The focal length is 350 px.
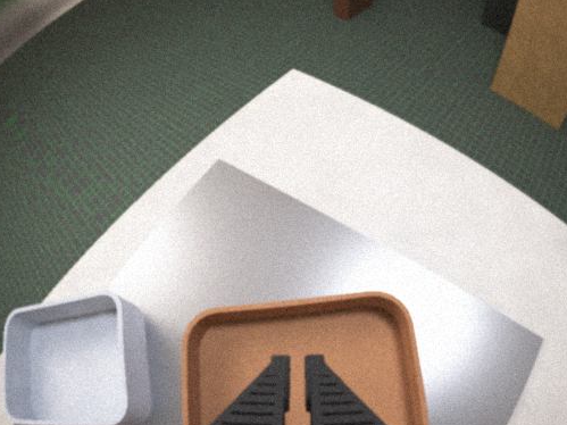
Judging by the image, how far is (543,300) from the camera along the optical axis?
0.214 m

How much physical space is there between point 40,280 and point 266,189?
1426mm

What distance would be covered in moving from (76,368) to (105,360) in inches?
1.25

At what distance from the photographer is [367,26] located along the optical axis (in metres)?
1.800

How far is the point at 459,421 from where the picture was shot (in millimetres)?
182

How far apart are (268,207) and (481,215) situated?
0.181 meters

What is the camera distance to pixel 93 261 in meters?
0.288

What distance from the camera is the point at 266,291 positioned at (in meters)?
0.250

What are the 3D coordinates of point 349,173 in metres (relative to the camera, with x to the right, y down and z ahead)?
(0.057, -0.034, 0.297)

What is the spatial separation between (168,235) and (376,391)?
0.678 ft

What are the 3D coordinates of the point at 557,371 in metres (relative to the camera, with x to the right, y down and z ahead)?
(0.207, 0.116, 0.184)

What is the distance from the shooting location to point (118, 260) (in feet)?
0.933

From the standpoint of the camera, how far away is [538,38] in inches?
41.27

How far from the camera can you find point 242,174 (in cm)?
30.9
